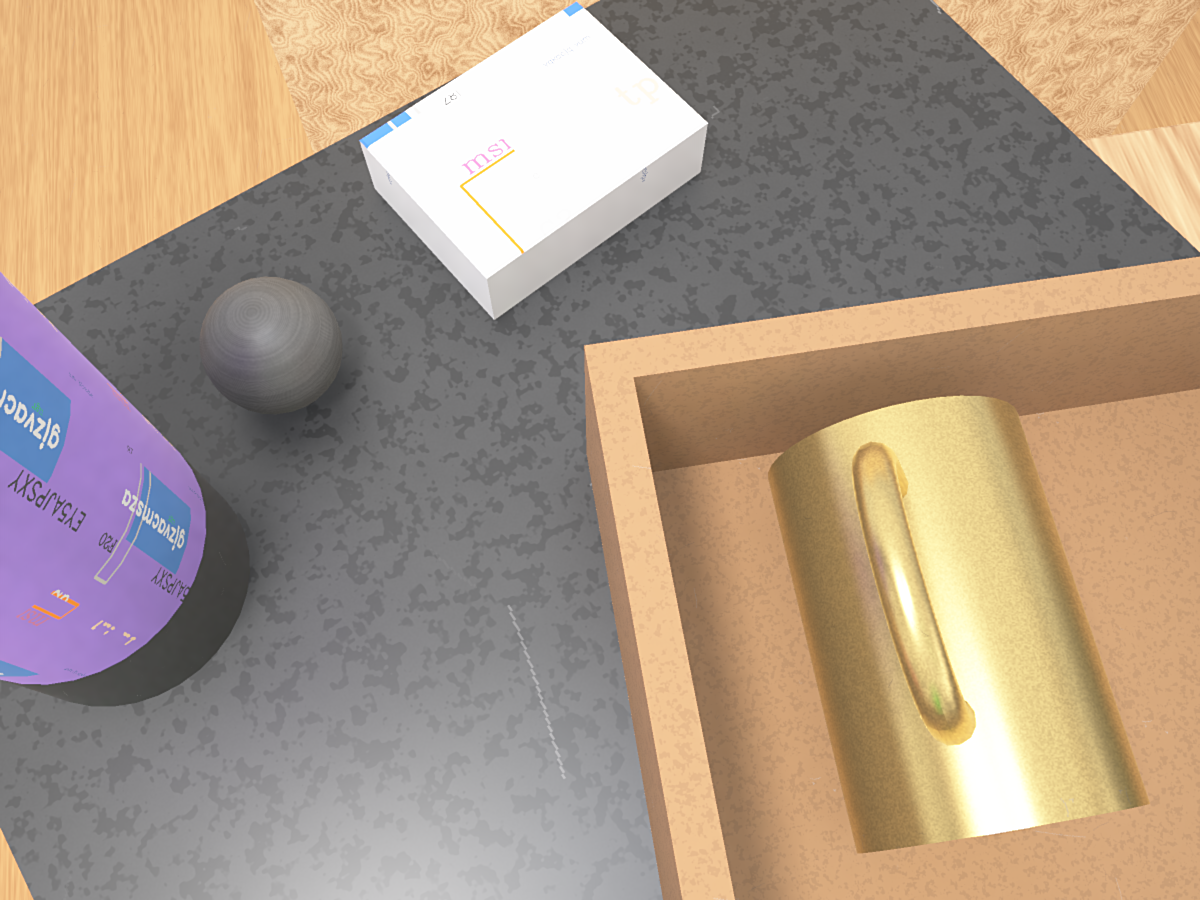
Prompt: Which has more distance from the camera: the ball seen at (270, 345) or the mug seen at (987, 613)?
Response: The ball

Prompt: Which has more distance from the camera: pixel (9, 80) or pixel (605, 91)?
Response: Pixel (9, 80)

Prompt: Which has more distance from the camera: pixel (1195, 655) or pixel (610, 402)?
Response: Pixel (1195, 655)

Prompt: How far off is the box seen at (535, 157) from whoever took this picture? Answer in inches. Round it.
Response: 14 inches

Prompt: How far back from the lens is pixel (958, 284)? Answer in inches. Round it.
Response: 14 inches

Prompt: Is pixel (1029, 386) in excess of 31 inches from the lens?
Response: No

